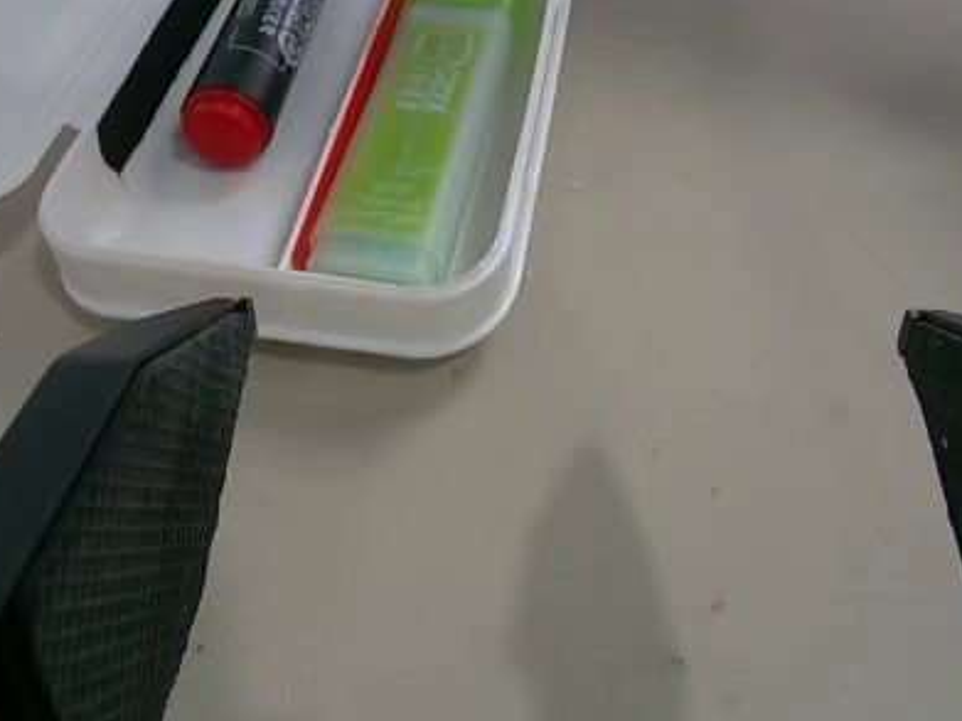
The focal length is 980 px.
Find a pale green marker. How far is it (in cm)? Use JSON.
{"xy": [392, 220], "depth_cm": 18.2}
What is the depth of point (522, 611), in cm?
14.7
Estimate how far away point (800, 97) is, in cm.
22.0
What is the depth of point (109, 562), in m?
0.068
